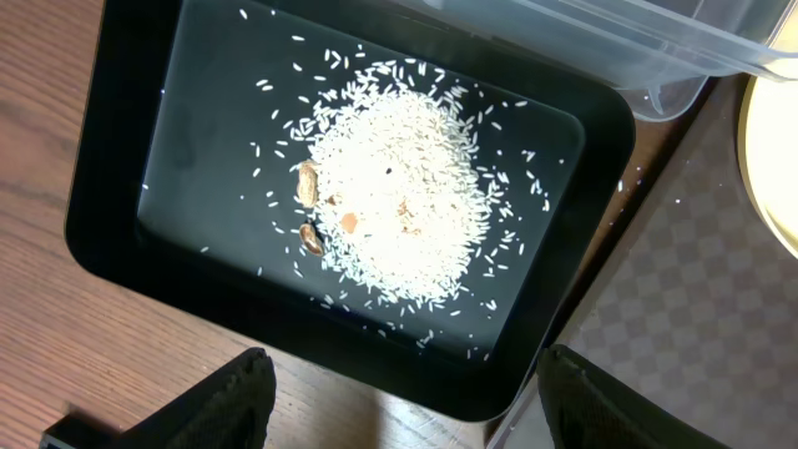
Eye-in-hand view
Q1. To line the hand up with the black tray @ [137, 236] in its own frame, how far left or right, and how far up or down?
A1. 17.6 centimetres left, 5.2 centimetres down.

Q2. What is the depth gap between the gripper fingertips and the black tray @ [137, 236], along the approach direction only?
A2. Around 16.6 centimetres.

